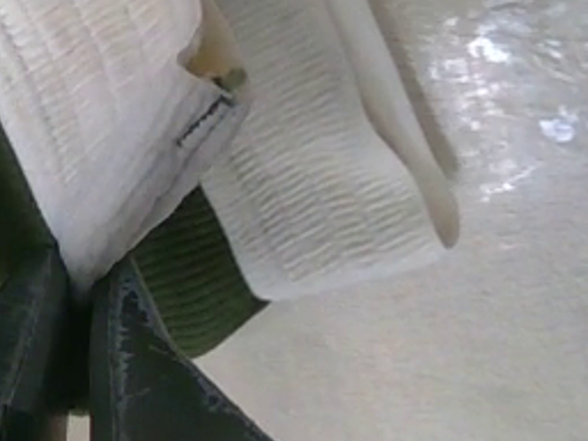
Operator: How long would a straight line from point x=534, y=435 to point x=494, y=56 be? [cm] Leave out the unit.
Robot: 8.6
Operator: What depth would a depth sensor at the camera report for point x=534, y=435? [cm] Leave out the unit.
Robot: 21.7
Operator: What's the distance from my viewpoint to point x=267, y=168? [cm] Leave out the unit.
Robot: 18.0
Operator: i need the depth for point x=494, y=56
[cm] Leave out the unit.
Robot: 16.9
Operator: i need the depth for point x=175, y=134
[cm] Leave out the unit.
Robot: 13.5
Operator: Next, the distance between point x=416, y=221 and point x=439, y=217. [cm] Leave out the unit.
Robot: 0.7
